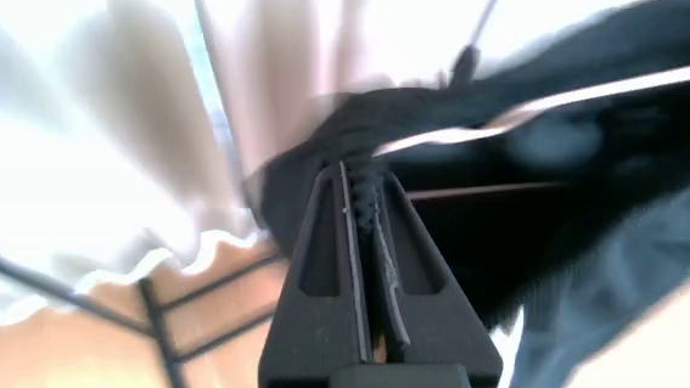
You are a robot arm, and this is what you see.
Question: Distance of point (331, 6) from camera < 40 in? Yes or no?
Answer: yes

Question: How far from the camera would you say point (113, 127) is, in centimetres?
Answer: 66.9

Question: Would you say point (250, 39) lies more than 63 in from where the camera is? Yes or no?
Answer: no

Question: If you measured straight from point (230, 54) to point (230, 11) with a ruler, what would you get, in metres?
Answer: 0.081

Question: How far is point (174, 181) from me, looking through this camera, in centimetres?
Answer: 90.8

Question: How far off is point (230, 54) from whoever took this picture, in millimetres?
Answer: 688

